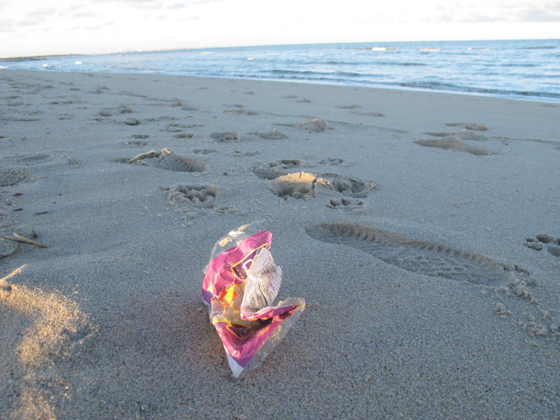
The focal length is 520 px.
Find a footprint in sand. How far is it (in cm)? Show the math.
Pixel: (417, 255)
Opposite edges: (307, 227), (526, 274)
Apparent size = √((526 - 307)² + (274 - 227)²) = 224 px
True size ≈ 28.8 cm
Distance from the camera = focal length · true size / apparent size = 520 · 28.8 / 224 = 66.9 cm
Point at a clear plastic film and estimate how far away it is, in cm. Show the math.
Pixel: (247, 296)
Opposite edges: (240, 226), (253, 367)
Apparent size = √((253 - 240)² + (367 - 226)²) = 142 px
True size ≈ 12.7 cm
Distance from the camera = focal length · true size / apparent size = 520 · 12.7 / 142 = 46.5 cm
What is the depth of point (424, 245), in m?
0.688
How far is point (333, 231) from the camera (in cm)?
73.9
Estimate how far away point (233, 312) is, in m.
0.463
